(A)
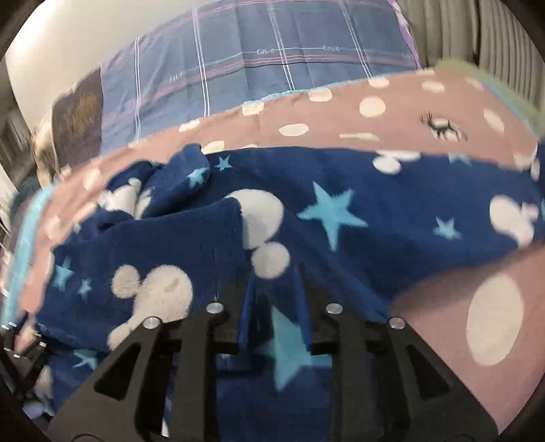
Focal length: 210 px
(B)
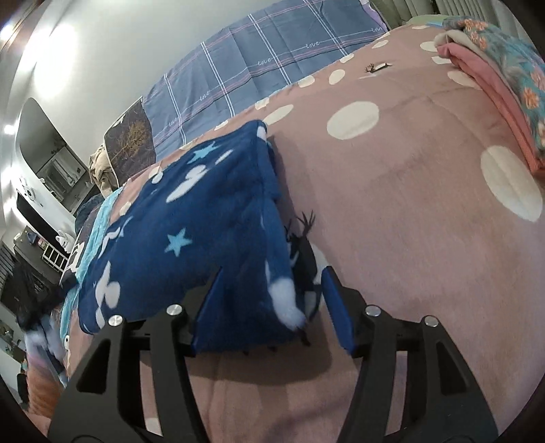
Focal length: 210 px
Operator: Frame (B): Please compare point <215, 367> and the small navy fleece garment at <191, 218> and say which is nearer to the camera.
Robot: Point <215, 367>
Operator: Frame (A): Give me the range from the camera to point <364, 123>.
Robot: Around 38.2 cm
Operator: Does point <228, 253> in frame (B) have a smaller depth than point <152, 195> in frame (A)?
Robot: Yes
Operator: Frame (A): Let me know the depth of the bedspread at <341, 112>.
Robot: Around 43.7 cm
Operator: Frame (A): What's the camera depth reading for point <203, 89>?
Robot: Around 61.9 cm
